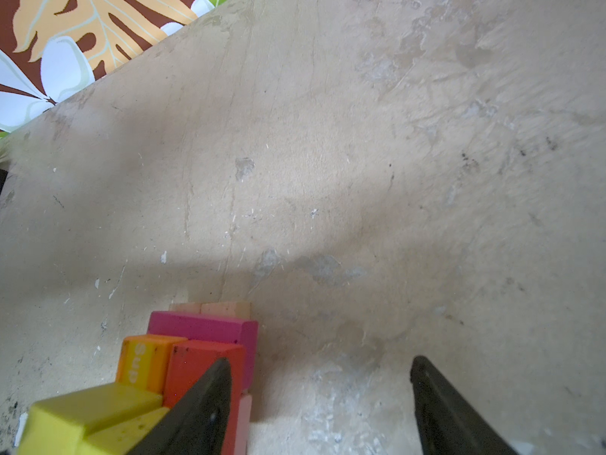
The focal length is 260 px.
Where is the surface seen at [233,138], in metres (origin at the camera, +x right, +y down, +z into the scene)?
(-0.052, -0.064, 0.199)

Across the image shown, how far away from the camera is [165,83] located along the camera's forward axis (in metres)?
0.257

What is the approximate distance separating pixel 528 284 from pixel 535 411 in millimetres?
46

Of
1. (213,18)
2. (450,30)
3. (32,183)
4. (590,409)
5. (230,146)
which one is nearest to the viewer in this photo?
(590,409)

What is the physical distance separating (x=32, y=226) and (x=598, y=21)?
1.536 ft

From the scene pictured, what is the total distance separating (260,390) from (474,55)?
0.212 m

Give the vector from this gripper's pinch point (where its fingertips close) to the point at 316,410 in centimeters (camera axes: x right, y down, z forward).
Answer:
(0.2, 3.5, 3.2)

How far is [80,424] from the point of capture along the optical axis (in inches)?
3.49

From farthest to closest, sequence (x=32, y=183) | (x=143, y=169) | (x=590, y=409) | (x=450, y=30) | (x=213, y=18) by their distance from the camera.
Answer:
(x=32, y=183)
(x=213, y=18)
(x=143, y=169)
(x=450, y=30)
(x=590, y=409)

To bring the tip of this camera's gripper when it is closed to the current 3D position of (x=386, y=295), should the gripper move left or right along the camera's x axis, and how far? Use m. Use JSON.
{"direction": "right", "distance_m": 0.037}

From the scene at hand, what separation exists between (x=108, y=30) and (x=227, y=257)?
0.318 metres

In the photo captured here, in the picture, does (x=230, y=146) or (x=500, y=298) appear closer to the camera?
(x=500, y=298)

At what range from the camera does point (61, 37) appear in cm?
31.1

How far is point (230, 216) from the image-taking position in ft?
0.592

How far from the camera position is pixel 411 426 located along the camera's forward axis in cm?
10.9

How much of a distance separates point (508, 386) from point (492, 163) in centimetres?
9.4

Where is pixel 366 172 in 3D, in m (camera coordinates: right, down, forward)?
(0.038, -0.030, 0.148)

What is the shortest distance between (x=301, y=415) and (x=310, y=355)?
0.087 feet

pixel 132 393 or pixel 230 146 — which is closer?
pixel 132 393

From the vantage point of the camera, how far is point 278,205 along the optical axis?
167 millimetres

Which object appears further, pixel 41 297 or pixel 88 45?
pixel 88 45

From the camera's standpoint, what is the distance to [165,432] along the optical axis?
0.212 feet

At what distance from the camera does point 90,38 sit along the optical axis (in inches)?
12.38

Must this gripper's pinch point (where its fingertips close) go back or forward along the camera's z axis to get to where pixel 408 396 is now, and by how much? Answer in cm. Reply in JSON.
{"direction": "forward", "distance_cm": 1.8}

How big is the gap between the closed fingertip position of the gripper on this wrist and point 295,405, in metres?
0.052

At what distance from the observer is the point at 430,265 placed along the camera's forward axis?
122 millimetres

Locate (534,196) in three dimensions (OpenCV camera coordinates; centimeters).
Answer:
(10.7, -1.3, 11.1)
